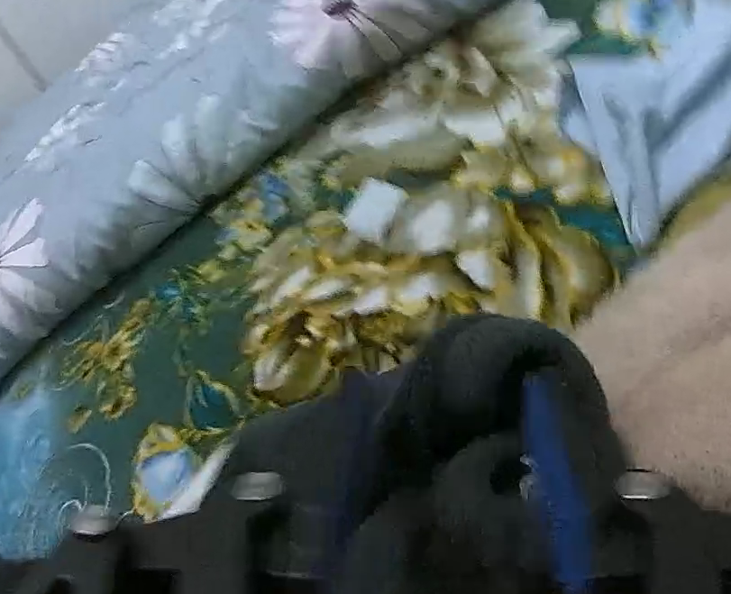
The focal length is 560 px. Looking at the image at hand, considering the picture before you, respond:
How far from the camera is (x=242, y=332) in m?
0.37

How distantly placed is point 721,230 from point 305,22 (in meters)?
0.41

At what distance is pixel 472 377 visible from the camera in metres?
0.12

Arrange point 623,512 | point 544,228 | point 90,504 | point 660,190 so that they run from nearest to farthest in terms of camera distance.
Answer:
point 623,512 < point 660,190 < point 544,228 < point 90,504

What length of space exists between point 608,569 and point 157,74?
0.62 meters

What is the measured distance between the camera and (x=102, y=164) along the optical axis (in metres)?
0.49

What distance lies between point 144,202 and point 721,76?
44.5 centimetres

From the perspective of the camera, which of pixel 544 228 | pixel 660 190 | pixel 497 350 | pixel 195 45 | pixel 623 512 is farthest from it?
pixel 195 45

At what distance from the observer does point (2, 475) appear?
433 millimetres

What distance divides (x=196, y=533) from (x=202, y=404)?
29.2 cm

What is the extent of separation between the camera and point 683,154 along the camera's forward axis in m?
0.23

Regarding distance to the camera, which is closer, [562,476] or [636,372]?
[562,476]

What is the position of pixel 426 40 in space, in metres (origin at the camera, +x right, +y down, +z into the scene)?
(0.050, -0.228, 0.451)

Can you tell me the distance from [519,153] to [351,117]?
0.569ft

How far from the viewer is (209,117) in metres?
0.45

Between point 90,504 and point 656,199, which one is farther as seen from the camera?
point 90,504

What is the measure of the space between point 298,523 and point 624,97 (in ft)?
0.87

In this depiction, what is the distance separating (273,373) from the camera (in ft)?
1.10

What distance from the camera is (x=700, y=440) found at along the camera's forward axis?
11.0cm

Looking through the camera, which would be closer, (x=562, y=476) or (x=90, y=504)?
(x=562, y=476)

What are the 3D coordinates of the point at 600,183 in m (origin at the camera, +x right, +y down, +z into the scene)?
(0.135, -0.065, 0.293)

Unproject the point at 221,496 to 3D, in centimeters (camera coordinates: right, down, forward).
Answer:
(-2.4, 3.2, 8.2)

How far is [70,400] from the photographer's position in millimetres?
434
